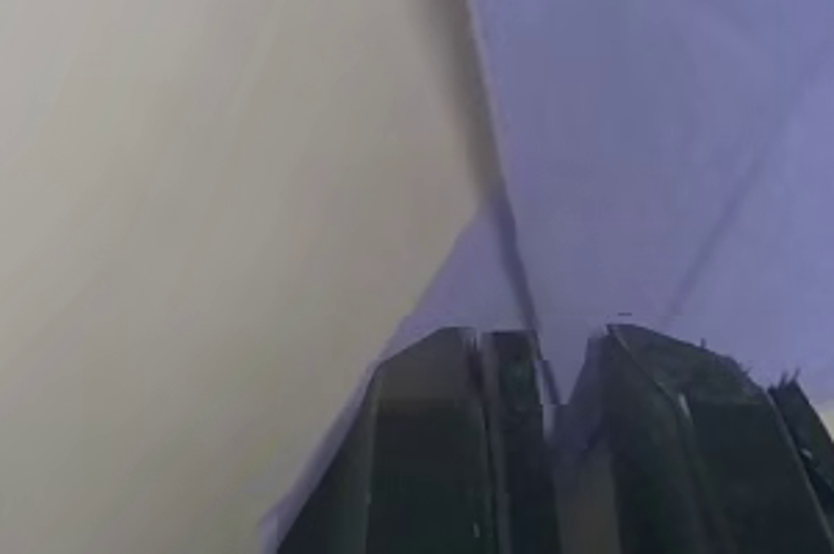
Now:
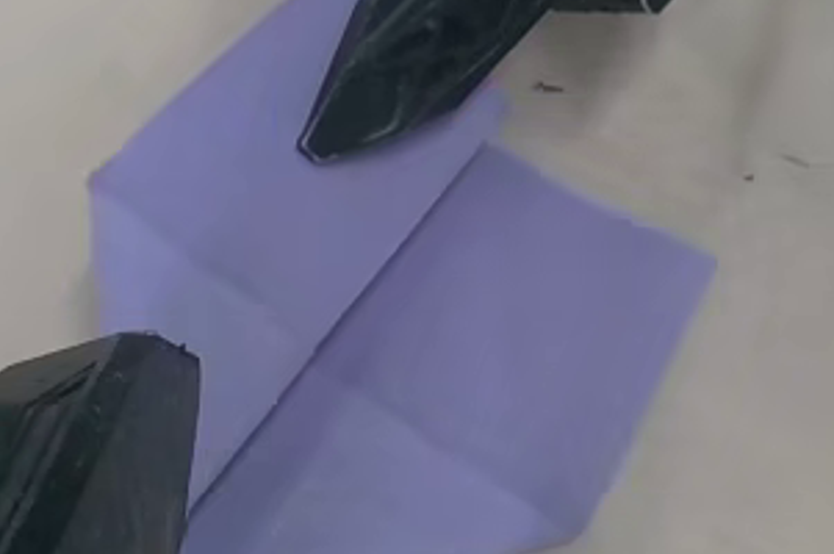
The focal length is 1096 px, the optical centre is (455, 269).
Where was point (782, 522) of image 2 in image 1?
out of view
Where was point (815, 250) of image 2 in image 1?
out of view
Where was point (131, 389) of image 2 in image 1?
on the gripper
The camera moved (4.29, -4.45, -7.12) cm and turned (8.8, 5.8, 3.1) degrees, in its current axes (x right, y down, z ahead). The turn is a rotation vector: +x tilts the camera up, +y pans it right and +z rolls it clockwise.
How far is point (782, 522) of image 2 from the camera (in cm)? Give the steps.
Match in image 1: out of view, so can't triangulate
Depth ≈ 20.9 cm
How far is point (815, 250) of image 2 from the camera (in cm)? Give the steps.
Match in image 1: out of view, so can't triangulate
Depth ≈ 24.8 cm
